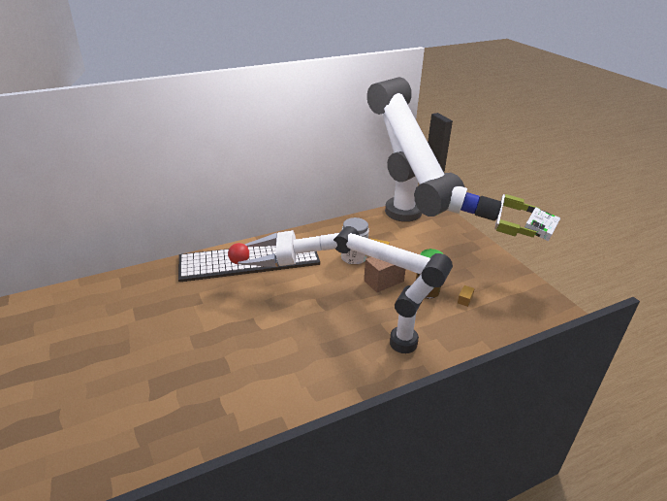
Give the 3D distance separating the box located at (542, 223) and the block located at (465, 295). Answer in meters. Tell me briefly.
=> About 0.29 m apart.
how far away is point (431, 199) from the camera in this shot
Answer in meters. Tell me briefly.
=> Roughly 1.47 m.
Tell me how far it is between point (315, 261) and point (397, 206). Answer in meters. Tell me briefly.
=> Close to 0.42 m.
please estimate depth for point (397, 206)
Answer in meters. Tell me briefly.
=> Close to 1.83 m.
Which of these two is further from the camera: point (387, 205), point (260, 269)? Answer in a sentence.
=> I'd go with point (387, 205).
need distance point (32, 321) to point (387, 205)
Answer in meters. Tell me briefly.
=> Roughly 1.18 m.
